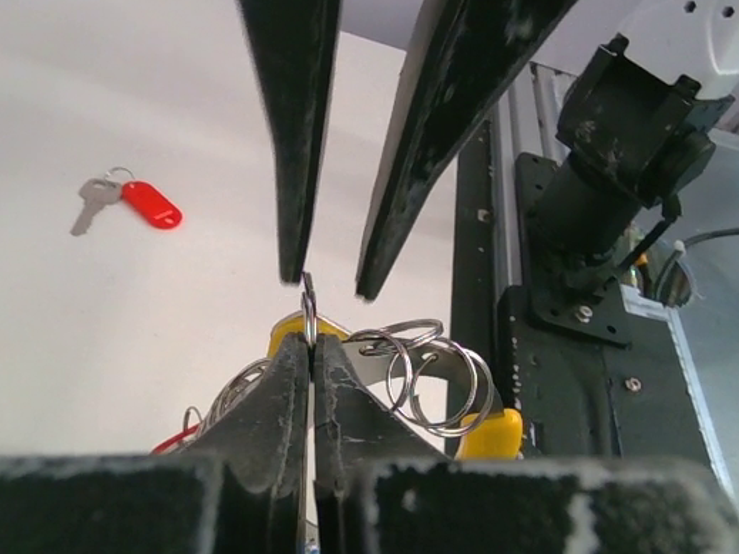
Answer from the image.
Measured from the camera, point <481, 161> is 55.1 centimetres away.
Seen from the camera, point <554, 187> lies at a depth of 44.3 centimetres.
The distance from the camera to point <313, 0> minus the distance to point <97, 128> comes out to -33.3 centimetres.
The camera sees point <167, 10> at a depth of 58.1 centimetres.
